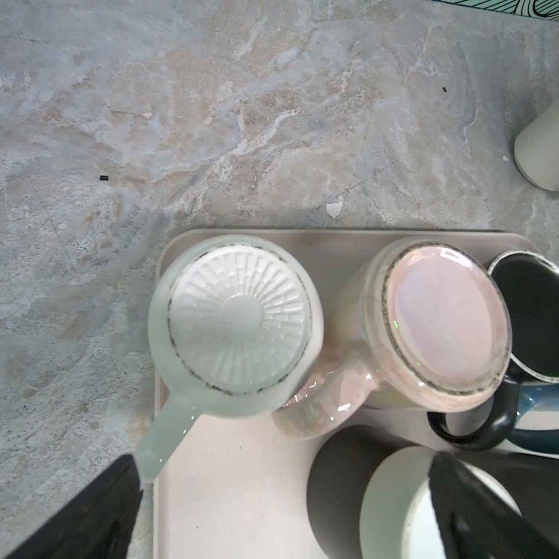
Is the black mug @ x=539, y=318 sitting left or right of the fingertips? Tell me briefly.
I'm going with right.
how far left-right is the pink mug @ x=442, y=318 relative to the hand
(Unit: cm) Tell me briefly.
Roughly 8.2cm to the right for the pink mug @ x=442, y=318.
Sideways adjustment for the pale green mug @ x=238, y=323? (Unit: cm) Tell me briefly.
Something like 2.3cm to the left.
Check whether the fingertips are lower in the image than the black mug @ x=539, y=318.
Yes.
